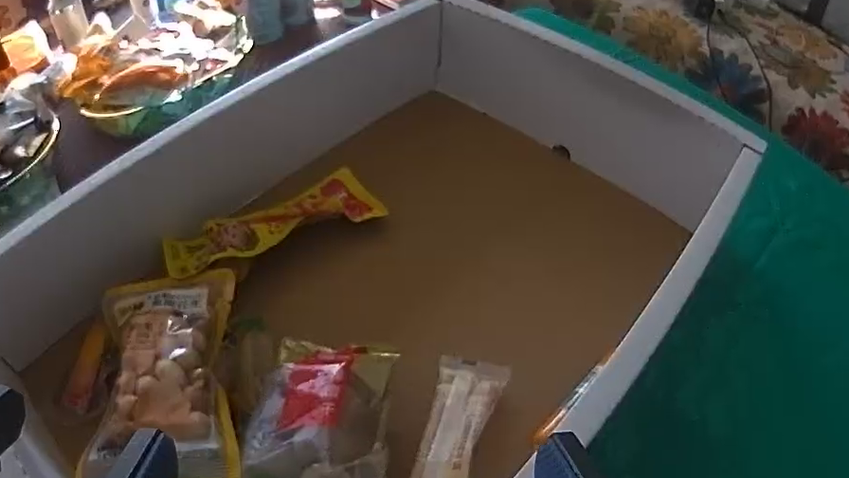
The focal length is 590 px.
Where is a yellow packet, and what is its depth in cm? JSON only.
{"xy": [243, 235], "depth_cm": 39.9}
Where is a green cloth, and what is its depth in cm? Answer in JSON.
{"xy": [828, 407], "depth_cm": 31.1}
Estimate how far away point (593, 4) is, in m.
0.847
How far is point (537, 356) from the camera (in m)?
0.358
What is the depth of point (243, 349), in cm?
35.8
